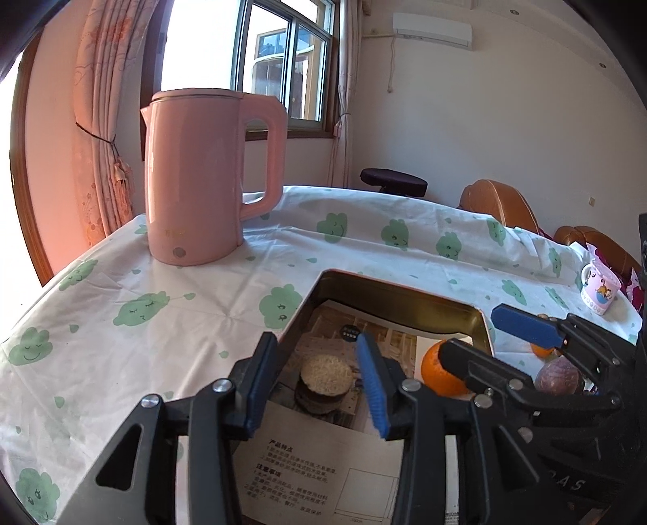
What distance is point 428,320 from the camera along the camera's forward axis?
0.207 metres

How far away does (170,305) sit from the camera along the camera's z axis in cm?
21.6

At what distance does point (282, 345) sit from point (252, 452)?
0.073 m

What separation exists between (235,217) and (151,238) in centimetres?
11.8

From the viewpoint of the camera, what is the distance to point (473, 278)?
0.307 m

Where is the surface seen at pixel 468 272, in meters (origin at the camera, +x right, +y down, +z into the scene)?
(0.228, -0.006, 0.321)

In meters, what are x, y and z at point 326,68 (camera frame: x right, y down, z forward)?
(0.085, -1.850, 1.612)

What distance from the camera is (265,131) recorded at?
4.199 feet

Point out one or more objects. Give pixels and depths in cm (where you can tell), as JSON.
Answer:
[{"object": "dark purple fruit", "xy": [560, 378]}, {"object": "mug", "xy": [599, 289]}, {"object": "pink kettle", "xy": [194, 178], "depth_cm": 23.9}]

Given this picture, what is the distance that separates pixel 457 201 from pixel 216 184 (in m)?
2.492

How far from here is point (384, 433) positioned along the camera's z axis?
62 millimetres

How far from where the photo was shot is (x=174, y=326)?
196 mm

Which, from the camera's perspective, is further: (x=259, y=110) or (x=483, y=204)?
(x=483, y=204)

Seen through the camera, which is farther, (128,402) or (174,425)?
(128,402)

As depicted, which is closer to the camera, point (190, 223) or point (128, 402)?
point (128, 402)

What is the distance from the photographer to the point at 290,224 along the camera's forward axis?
36.1 cm

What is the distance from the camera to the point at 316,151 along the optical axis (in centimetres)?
190.5

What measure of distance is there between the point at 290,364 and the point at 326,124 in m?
2.302
